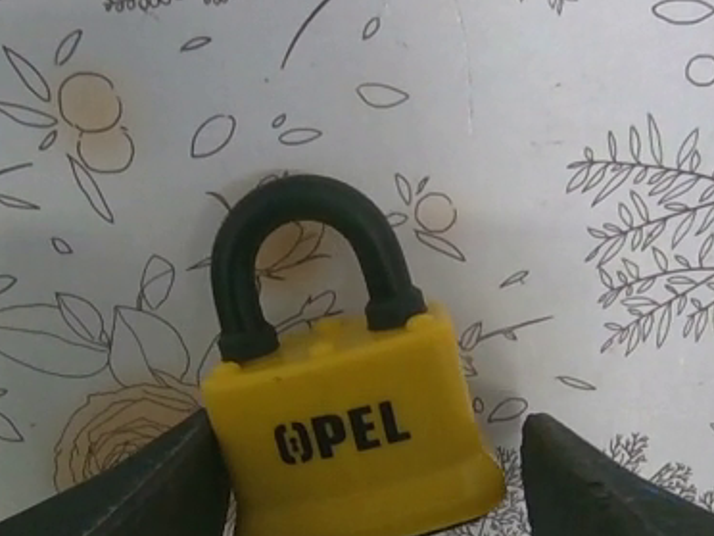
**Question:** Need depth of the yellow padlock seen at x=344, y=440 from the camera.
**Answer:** 0.122 metres

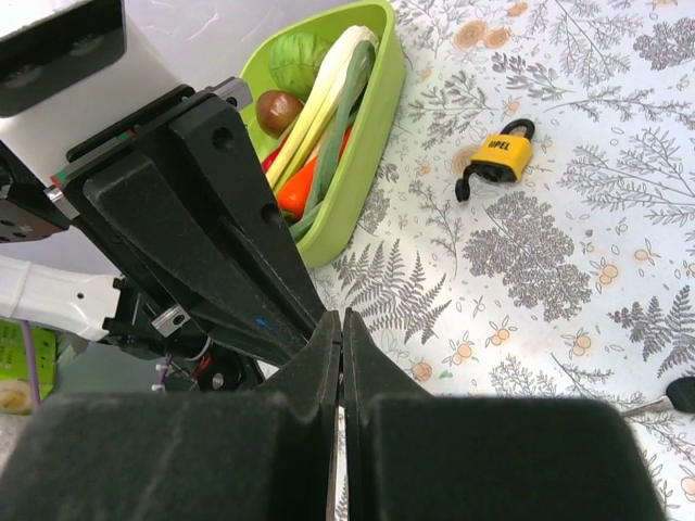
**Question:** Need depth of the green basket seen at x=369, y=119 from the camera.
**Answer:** 0.460 metres

